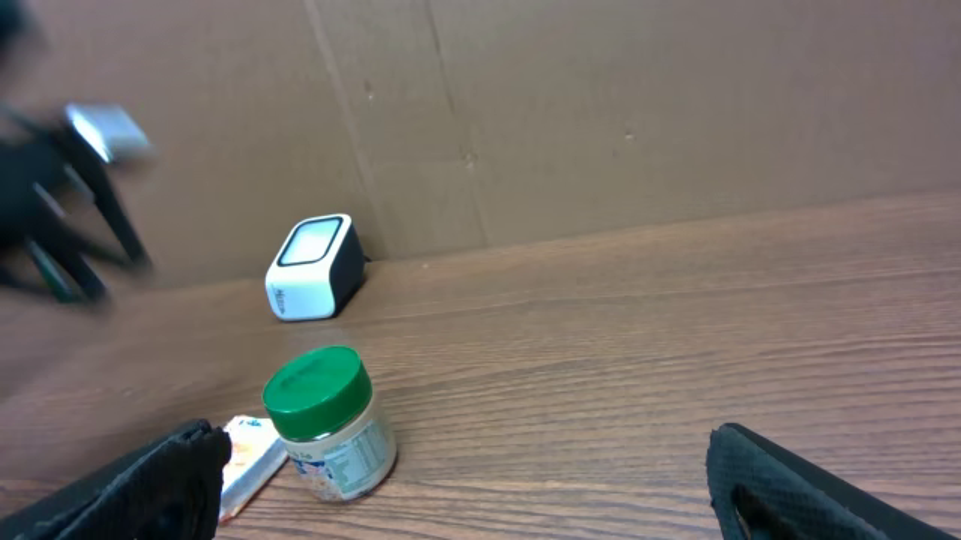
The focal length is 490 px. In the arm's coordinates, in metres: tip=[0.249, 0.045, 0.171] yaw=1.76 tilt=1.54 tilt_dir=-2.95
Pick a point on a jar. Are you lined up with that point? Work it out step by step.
Jar: pixel (322, 402)
Where the gripper would land, going straight down: below the picture
Error right in the picture ≈ -0.119 m
Error up in the picture ≈ 0.154 m
Picture right, in the arm's axes = (cos(yaw), sin(yaw)) = (cos(1.76), sin(1.76)) = (-0.188, 0.982)
Picture up, in the arm's axes = (-sin(yaw), cos(yaw)) = (-0.982, -0.188)
Move = error right × picture right + error up × picture up = -0.119 × (-0.188, 0.982) + 0.154 × (-0.982, -0.188) = (-0.129, -0.146) m
New position = tip + move = (0.249, 0.045) + (-0.129, -0.146) = (0.120, -0.101) m
Length of the move = √((-0.129)² + (-0.146)²) = 0.195 m
Lined up (within 0.02 m)? 0.195 ≥ 0.02, so no
